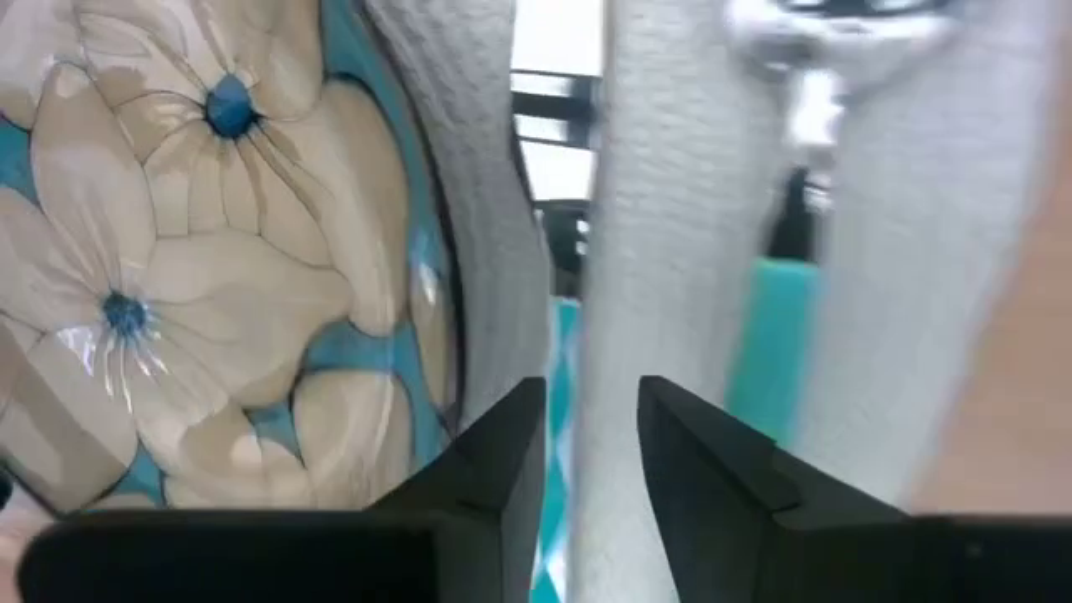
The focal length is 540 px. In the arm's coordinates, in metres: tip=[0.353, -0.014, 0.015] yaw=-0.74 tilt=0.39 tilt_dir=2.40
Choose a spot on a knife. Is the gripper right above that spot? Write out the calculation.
Knife: pixel (561, 426)
Spot straight below the gripper: (611, 365)
Gap right in the picture ≈ -0.011 m
Gap up in the picture ≈ -0.017 m
Picture right, in the arm's axes = (cos(yaw), sin(yaw)) = (cos(-0.74), sin(-0.74)) = (0.738, -0.674)
Picture up, in the arm's axes = (-sin(yaw), cos(yaw)) = (0.674, 0.738)
Move = gap right × picture right + gap up × picture up = -0.011 × (0.738, -0.674) + (-0.017) × (0.674, 0.738) = (-0.020, -0.005) m
Target = tip + move = (0.353, -0.014) + (-0.020, -0.005) = (0.333, -0.019) m
Length of the move = √((-0.020)² + (-0.005)²) = 0.021 m
Lined up (within 0.02 m)? 0.021 ≥ 0.02, so no
